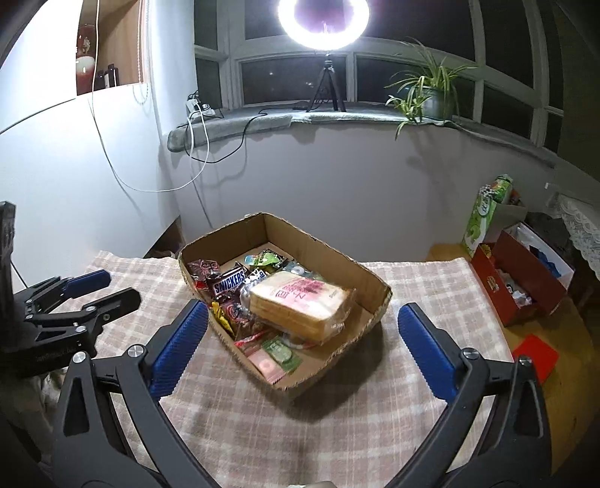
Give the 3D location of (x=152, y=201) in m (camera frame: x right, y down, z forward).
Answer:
(-0.483, -0.114, 0.629)

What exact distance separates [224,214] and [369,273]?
63.8cm

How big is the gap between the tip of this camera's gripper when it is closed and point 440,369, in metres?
0.084

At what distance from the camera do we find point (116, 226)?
1.558ft

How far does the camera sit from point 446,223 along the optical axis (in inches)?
28.03

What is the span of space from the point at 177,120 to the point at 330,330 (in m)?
0.856

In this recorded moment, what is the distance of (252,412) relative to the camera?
0.182 meters

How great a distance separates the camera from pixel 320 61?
1.045 meters

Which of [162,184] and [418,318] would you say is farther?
[162,184]

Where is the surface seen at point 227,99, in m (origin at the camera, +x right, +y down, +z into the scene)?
(-0.438, -0.815, 1.142)

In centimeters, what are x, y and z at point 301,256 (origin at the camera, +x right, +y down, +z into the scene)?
(0.0, 3.0, 35.2)

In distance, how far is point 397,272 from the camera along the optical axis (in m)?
0.337

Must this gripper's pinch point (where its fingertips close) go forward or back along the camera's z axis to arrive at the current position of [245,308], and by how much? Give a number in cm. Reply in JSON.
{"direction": "forward", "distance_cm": 12.2}

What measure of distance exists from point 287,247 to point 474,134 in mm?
672

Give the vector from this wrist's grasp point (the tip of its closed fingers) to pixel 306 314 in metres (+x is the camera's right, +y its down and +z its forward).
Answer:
(0.004, 0.039, 0.089)

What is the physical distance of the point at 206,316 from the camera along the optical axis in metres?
0.104

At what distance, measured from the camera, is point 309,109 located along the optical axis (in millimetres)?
631

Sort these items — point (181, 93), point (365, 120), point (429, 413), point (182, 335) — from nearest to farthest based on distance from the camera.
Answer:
point (182, 335)
point (429, 413)
point (365, 120)
point (181, 93)

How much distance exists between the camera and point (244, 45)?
96.3cm

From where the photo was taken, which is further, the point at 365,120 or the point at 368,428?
the point at 365,120

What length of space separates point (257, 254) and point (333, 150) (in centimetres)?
39.9

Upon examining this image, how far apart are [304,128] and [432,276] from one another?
1.631 ft

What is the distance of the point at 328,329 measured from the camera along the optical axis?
0.216 meters

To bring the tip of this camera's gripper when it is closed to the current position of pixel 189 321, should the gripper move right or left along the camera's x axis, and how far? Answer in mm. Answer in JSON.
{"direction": "left", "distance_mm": 50}

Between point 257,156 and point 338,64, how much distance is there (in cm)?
91.1

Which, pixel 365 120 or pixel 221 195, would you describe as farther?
pixel 221 195

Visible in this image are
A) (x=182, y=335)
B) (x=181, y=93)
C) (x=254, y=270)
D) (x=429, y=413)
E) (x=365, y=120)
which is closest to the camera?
(x=182, y=335)
